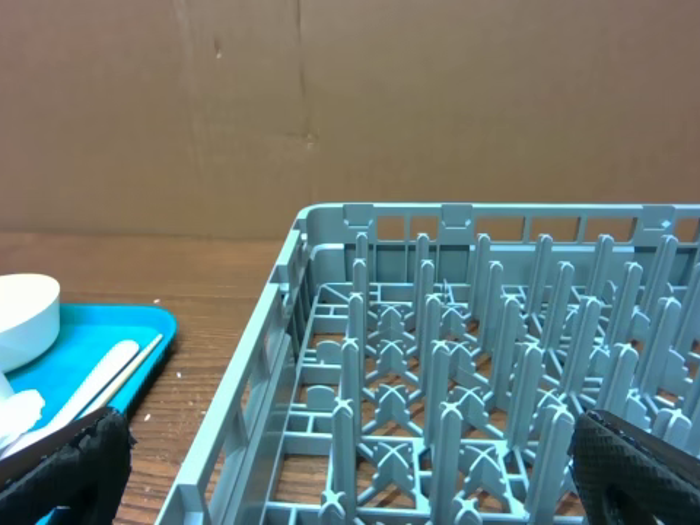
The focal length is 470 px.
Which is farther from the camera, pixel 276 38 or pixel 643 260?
pixel 276 38

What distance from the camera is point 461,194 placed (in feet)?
1.937

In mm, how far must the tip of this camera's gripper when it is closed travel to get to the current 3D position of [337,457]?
135

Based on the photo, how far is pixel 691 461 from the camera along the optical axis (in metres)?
0.069

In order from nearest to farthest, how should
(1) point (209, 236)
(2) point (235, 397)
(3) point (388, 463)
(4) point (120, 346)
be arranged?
(2) point (235, 397) < (3) point (388, 463) < (4) point (120, 346) < (1) point (209, 236)

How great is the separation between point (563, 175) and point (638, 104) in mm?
105

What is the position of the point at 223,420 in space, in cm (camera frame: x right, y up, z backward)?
(-5.3, -6.6, -19.7)

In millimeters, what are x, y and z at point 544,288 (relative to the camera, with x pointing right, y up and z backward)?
(192, -25, -466)

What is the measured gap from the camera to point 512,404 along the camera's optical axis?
0.290m

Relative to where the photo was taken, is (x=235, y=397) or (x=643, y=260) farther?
(x=643, y=260)

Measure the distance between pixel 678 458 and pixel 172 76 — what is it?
2.041 ft

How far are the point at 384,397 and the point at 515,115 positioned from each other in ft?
1.237

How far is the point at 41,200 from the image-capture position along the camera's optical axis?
67.8 cm

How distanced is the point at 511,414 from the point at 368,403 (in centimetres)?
10.2

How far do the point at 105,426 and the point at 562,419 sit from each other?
17.2cm

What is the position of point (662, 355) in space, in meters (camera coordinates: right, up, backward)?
(0.224, -0.066, -0.336)

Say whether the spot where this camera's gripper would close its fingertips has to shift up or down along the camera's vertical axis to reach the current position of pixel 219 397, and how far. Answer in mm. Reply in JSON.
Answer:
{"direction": "down", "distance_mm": 27}

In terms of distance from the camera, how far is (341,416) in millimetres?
206

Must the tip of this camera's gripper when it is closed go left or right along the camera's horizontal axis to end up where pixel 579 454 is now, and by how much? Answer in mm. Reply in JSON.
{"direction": "right", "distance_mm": 46}

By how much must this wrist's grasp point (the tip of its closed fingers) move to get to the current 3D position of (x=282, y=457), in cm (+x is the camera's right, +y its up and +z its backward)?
(-4.3, -8.9, -20.6)

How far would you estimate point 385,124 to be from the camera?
56.4cm

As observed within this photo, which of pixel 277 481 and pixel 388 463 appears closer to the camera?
pixel 388 463

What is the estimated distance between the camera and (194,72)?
0.566m

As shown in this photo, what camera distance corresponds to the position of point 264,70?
1.819 feet

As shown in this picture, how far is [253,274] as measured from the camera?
0.559 meters

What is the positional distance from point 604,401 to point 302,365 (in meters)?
0.210

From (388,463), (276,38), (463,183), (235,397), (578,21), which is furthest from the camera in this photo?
(463,183)
